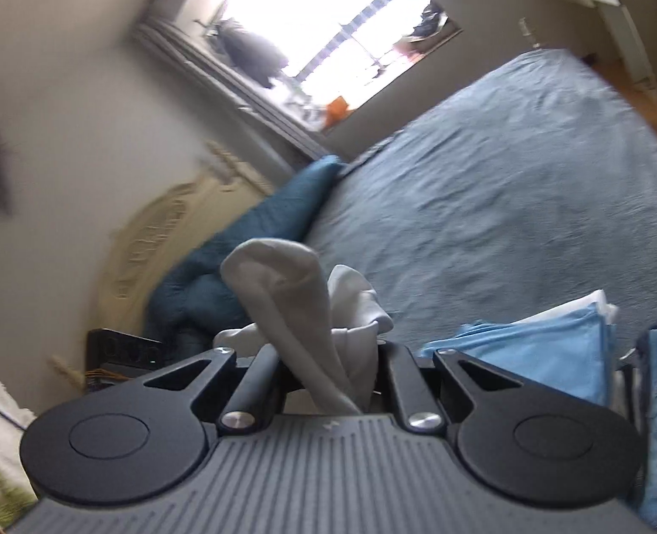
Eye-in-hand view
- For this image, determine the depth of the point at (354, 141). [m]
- 2.307 m
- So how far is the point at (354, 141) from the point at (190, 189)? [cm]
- 126.2 cm
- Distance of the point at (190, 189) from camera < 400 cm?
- Yes
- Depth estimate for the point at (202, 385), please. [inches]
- 2.6 in
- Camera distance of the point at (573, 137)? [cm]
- 52.9 cm
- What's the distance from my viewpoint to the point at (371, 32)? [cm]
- 216.6 cm
